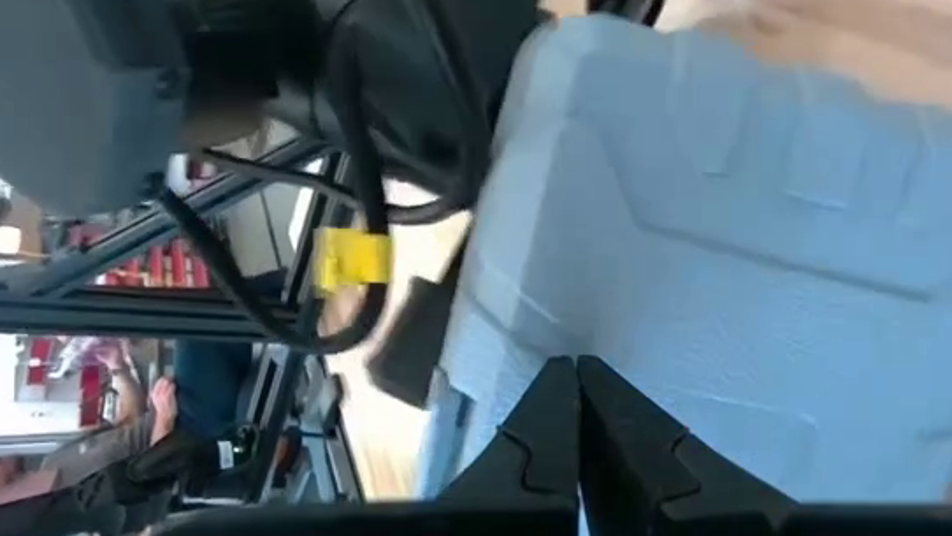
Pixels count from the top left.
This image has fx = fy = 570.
- You're looking through the wrist camera. How would you move to aim straight at the ribbed lid at pixel (764, 276), in cm? Digits only. Use signs: + is right and down.
= (+3.6, -1.7)
- tcp to the ribbed lid at pixel (764, 276) along the approach axis, how far
(Unit: cm) Digits only.
= 1.7
